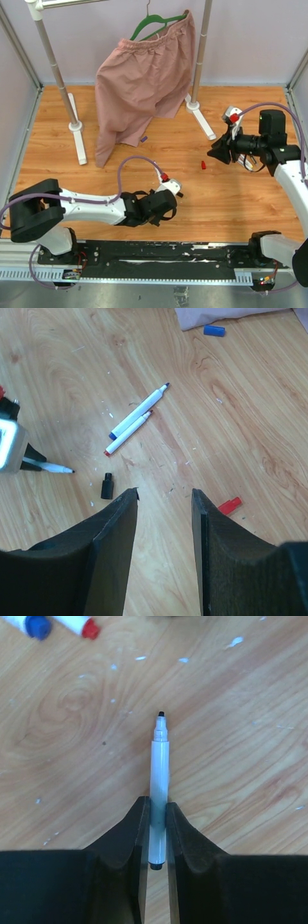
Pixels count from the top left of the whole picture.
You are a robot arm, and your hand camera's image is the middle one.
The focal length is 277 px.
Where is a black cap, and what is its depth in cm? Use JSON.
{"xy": [108, 486], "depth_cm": 35.0}
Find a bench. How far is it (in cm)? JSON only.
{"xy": [265, 436], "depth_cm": 35.7}
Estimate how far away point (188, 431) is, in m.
0.370
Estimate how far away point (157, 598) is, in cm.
31.7
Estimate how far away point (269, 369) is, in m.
0.383
